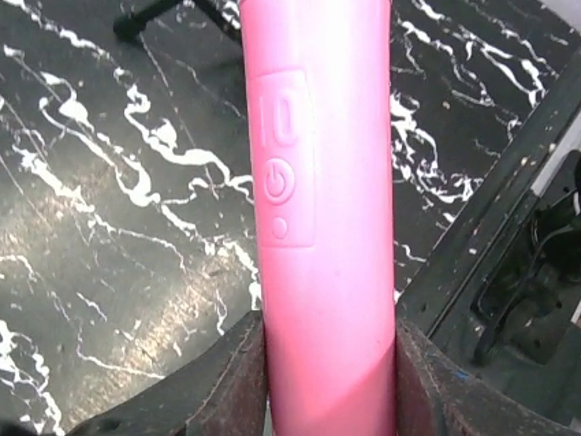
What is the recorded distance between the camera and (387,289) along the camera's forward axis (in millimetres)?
124

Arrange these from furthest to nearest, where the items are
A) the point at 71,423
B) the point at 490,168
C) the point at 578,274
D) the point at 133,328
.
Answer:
the point at 490,168, the point at 578,274, the point at 133,328, the point at 71,423

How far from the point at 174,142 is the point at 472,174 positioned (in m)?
0.236

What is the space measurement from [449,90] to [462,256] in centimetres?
15.1

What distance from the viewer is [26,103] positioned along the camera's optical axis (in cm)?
38.1

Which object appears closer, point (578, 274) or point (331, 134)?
point (331, 134)

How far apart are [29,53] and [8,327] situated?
19.6cm

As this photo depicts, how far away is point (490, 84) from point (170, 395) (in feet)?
1.542

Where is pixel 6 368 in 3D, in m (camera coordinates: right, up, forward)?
(-0.158, -0.084, 0.306)

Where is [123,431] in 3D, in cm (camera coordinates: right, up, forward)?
(-2.2, -2.8, 7.0)

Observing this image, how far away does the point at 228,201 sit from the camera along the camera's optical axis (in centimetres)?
37.9

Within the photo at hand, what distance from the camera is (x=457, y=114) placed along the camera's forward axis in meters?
0.460

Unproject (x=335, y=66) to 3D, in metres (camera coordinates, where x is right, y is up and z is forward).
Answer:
(0.010, 0.031, 0.114)

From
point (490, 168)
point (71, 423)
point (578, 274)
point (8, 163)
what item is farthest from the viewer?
point (490, 168)

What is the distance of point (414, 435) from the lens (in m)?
0.102

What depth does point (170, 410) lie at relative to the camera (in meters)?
0.081

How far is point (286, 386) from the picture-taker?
123mm

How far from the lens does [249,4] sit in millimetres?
120

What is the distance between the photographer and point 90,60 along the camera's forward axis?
15.99 inches

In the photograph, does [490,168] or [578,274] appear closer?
[578,274]

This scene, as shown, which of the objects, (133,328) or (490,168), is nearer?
(133,328)

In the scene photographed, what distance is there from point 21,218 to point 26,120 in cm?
7.1

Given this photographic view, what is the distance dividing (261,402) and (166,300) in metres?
0.226
